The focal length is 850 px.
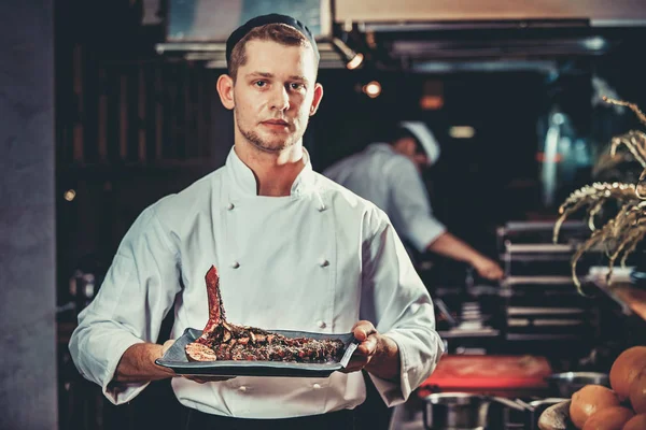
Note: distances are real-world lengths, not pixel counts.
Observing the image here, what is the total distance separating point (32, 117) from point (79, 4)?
6.65ft

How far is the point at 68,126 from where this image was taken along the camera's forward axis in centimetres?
500

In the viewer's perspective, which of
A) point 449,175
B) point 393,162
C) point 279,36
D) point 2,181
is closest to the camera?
point 279,36

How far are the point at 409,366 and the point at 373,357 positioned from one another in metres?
0.18

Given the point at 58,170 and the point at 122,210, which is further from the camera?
the point at 122,210

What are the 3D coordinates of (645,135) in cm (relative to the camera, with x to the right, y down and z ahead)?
(94, -23, 248)

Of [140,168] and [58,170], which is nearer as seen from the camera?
[58,170]

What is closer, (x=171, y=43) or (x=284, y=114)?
(x=284, y=114)

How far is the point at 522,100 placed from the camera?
33.9ft

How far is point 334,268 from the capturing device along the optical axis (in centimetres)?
231

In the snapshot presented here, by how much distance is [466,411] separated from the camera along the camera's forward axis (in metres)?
3.03

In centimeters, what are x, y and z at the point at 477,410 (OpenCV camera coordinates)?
(55, 70, 304)

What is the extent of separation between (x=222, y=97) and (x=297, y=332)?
71 cm

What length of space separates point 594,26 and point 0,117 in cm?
290

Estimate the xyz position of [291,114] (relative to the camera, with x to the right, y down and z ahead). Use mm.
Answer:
(-85, -269, 2275)

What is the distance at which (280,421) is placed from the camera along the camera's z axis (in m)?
2.29

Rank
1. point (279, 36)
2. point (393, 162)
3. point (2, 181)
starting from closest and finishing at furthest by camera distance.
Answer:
point (279, 36) < point (2, 181) < point (393, 162)

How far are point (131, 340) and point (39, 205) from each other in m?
1.57

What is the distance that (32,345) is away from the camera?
3605 millimetres

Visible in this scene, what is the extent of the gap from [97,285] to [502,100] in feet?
24.5

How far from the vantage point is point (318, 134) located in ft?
28.0

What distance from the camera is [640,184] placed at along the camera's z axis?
2.40m

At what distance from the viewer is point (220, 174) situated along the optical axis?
2.44 m
